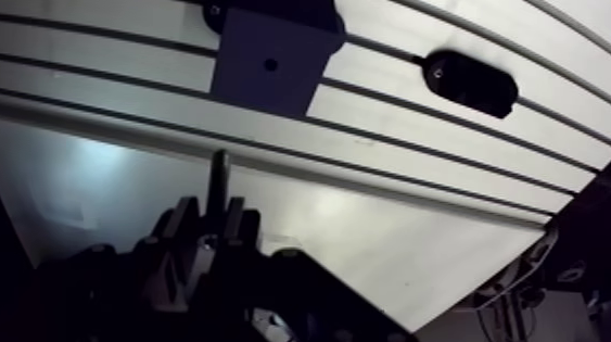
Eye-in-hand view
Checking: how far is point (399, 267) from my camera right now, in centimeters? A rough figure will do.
about 61 cm
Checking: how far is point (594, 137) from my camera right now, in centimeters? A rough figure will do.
about 42 cm
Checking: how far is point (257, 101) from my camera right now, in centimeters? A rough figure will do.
about 30 cm
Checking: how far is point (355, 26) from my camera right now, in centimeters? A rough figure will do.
about 33 cm
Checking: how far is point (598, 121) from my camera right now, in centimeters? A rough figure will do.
about 40 cm
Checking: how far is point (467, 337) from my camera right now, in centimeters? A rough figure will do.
about 248 cm
